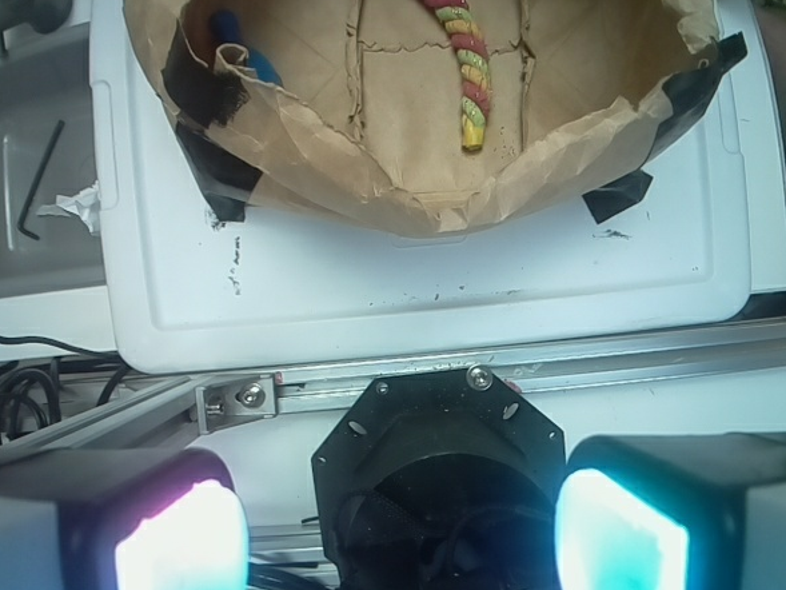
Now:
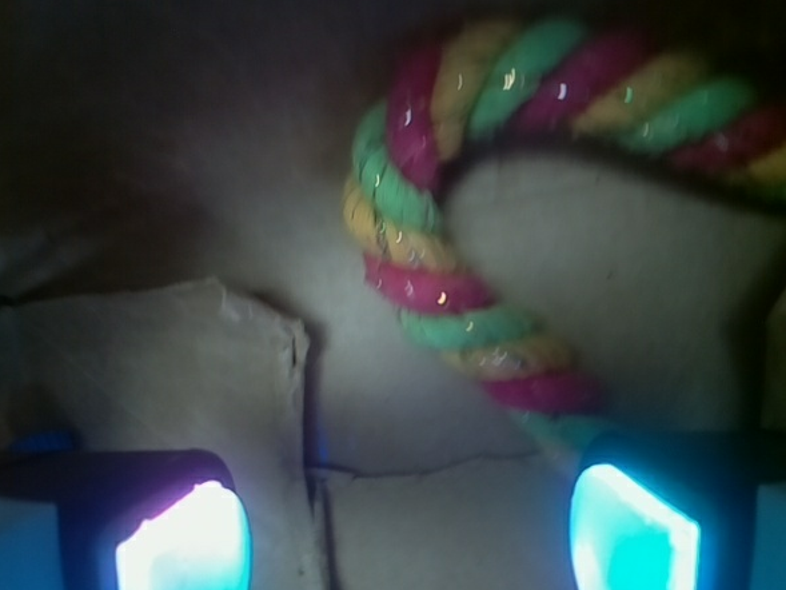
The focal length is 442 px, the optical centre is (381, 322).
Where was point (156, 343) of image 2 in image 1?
[325, 14]
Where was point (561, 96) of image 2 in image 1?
out of view
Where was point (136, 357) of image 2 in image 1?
[314, 18]
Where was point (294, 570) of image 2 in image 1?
[363, 111]
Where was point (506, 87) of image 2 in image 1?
out of view
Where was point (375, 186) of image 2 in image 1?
out of view
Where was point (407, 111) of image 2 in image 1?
out of view
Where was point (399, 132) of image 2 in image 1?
out of view
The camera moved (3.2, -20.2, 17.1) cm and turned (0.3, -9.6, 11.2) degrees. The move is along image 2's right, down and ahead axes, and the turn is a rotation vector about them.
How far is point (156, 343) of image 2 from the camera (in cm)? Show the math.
Match in image 1: (325, 14)
Lens distortion: too large to triangulate
Depth ~ 11.7 cm
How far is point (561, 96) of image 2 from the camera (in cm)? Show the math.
Match in image 1: out of view, so can't triangulate
Depth ~ 7.3 cm
